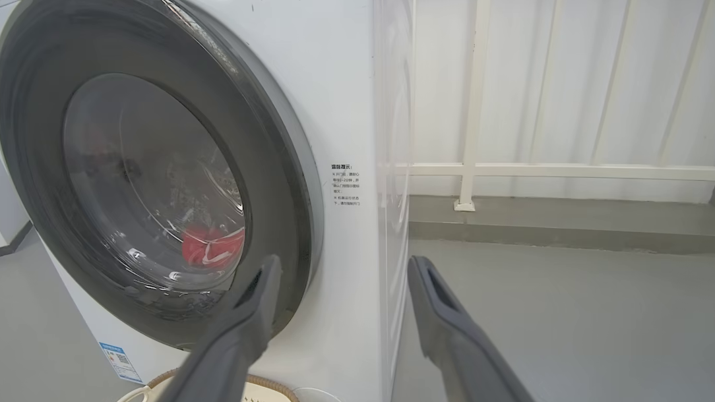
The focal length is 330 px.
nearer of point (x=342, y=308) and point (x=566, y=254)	point (x=342, y=308)
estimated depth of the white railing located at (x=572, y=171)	1.187 metres
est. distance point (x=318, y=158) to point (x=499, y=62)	1.047 metres
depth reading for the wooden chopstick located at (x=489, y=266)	not in frame
